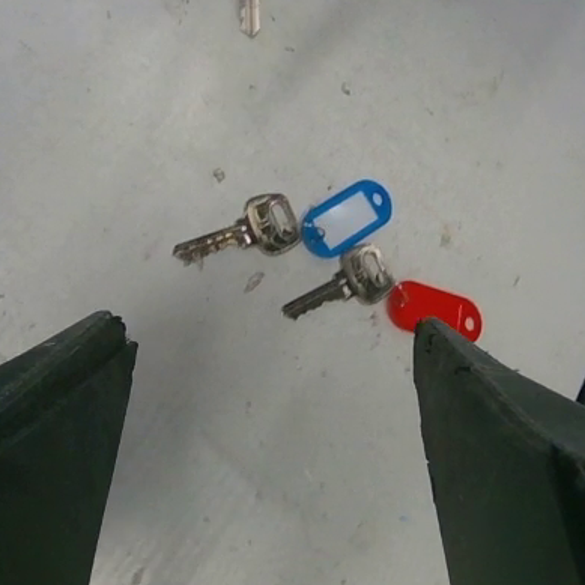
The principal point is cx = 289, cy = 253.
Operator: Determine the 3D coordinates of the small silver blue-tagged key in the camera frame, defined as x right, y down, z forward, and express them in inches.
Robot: (1.0, -0.6, 10.9)
